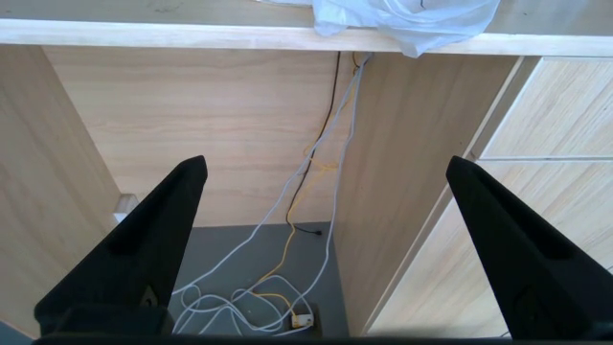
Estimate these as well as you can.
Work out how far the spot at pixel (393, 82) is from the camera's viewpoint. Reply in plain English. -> The spot at pixel (393, 82) has a depth from the camera of 57.5 centimetres.
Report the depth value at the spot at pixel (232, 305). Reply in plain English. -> The range from the camera to the spot at pixel (232, 305) is 98.3 centimetres.
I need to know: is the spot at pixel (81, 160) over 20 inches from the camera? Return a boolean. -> True
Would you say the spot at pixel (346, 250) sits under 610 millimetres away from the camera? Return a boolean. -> False
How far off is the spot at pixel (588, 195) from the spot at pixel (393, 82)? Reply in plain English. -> The distance from the spot at pixel (393, 82) to the spot at pixel (588, 195) is 36.0 centimetres.
